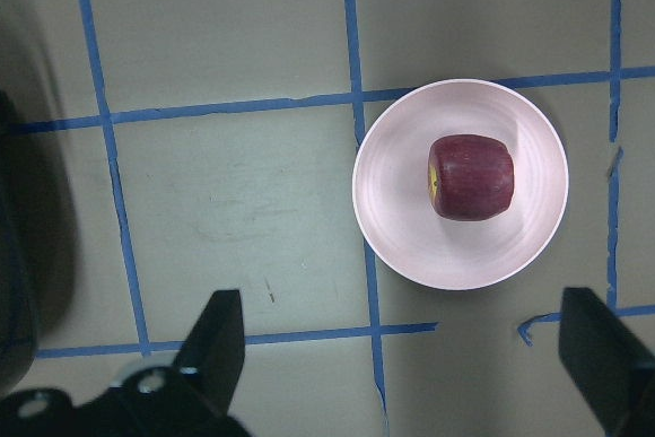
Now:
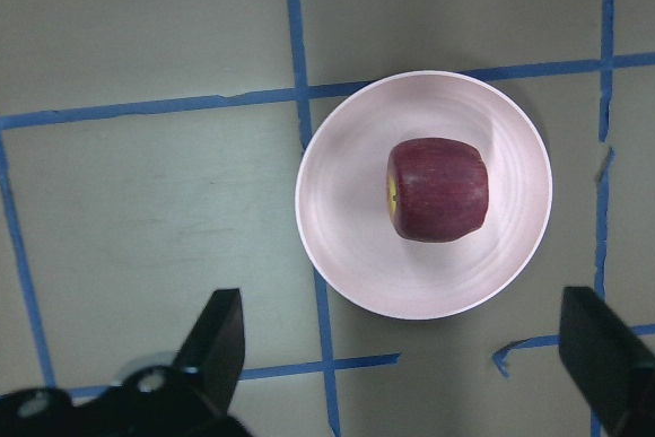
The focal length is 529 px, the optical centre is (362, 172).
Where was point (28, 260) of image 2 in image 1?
[130, 233]
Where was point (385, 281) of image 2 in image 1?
[425, 257]
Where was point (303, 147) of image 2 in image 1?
[358, 142]
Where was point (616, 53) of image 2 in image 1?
[623, 66]
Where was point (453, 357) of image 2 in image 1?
[482, 327]
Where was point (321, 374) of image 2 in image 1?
[369, 338]
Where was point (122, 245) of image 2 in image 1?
[206, 222]
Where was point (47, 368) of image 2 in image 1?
[141, 324]
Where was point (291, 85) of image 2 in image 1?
[349, 90]
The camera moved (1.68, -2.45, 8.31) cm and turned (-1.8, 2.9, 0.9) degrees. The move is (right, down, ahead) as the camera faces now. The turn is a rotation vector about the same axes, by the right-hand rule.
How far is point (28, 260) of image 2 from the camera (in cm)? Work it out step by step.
In image 1: (130, 233)
Lens distortion: small
Without the rotation = (130, 233) rotated by (1.8, -2.9, -0.9) degrees = (99, 221)
Parallax in x = 99 − 28 = 71 px
Pixels from centre = 99 − 362 = -263 px
Depth = (focal length × move right − pixels from centre × move ahead) ÷ parallax = (529 × 1.68 − (-263) × 8.31) ÷ 71 = (888.72 − (-2185.53)) ÷ 71 = 3074.25 ÷ 71 = 43.3 cm
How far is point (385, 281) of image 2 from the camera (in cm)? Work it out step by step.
In image 1: (425, 257)
Lens distortion: small
Without the rotation = (425, 257) rotated by (1.8, -2.9, -0.9) degrees = (399, 239)
Parallax in y = 239 − 281 = -42 px
Pixels from centre = 239 − 172 = 67 px
Depth = (focal length × move down − pixels from centre × move ahead) ÷ parallax = (529 × (-2.45) − 67 × 8.31) ÷ (-42) = (-1296.05 − 556.77) ÷ (-42) = -1852.82 ÷ (-42) = 44.1 cm
